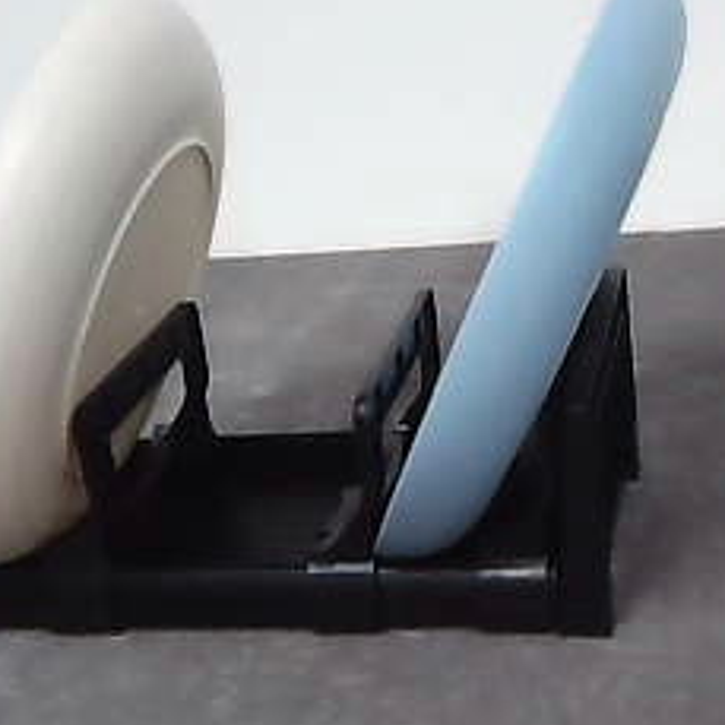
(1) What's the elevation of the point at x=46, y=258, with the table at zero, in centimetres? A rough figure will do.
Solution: approx. 13 centimeters
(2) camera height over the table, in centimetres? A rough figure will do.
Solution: approx. 24 centimeters
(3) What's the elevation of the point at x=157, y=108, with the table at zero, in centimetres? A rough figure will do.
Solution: approx. 16 centimeters
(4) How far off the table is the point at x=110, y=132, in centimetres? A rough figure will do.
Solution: approx. 16 centimeters
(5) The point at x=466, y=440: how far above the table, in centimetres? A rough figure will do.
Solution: approx. 7 centimeters
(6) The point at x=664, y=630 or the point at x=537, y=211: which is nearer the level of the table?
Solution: the point at x=664, y=630
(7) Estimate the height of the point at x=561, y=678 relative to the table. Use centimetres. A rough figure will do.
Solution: approx. 0 centimeters
